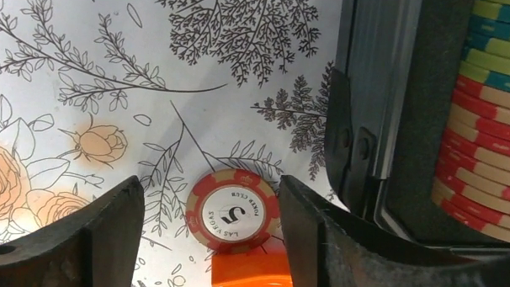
<question>Can you tell me the distance from the gripper's fingers to the case near (365, 85) in mm? Digits only.</question>
<answer>73</answer>
<question>Current distance from fingertips to the loose chip near (230, 209) in mm? Digits only.</question>
<answer>16</answer>
